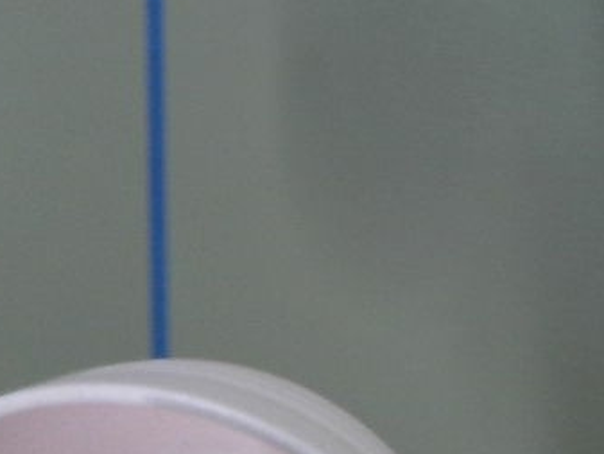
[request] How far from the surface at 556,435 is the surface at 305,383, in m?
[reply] 0.118
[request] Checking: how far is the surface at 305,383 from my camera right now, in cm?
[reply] 39.0
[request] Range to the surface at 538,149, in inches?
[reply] 13.4
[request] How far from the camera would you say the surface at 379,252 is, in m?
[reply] 0.373
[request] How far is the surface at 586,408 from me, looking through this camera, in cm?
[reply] 33.2
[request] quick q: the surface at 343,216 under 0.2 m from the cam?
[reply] No.
